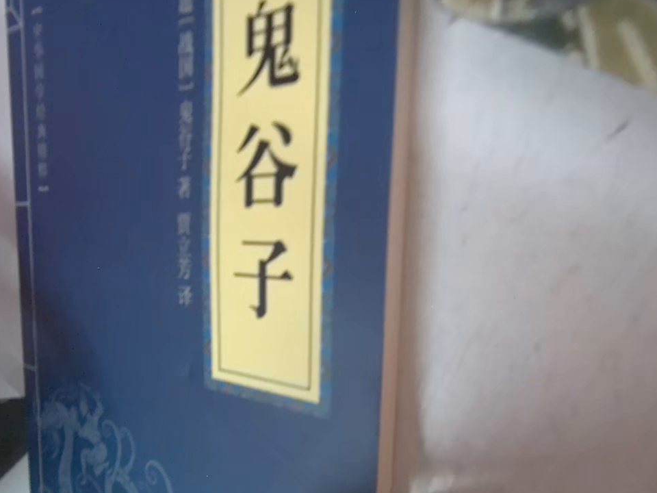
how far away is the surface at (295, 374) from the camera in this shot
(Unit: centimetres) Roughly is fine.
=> 10 centimetres.
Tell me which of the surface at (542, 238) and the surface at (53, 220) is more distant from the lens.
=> The surface at (53, 220).
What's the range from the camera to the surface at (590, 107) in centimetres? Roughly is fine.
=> 8 centimetres.
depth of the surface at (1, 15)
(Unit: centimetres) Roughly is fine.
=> 17 centimetres.
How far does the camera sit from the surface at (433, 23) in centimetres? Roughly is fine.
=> 9 centimetres.
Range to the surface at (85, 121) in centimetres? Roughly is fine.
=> 14 centimetres.
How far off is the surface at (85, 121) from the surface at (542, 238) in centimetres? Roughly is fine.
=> 13 centimetres.
